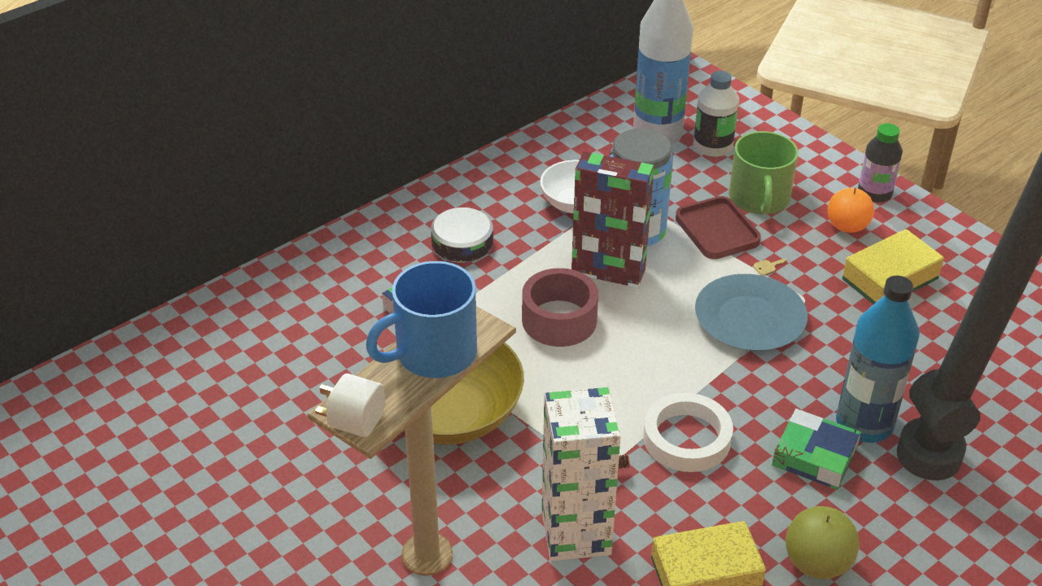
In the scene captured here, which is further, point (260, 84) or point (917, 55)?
point (917, 55)

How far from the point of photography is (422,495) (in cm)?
145.5

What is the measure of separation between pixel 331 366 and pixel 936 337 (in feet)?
2.547

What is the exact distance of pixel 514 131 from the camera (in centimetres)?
213.6

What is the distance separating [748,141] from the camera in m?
2.003

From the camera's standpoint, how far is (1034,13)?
4.101m

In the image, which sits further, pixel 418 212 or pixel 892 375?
pixel 418 212

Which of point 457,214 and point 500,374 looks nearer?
point 500,374

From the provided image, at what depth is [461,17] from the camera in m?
2.016

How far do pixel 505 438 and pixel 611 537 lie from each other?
211mm

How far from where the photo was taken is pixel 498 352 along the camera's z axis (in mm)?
1717

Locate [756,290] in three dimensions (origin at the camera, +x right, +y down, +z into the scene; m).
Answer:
(0.313, -0.004, 1.858)

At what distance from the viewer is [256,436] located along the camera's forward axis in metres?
1.676

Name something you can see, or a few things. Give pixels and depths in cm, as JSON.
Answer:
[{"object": "mug", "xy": [431, 334], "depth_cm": 130.1}]

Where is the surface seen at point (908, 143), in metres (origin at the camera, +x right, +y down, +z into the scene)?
(1.004, -0.386, 3.624)

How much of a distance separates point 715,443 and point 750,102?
0.745 m

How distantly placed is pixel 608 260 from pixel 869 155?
0.421 meters

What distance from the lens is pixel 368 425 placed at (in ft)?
4.183
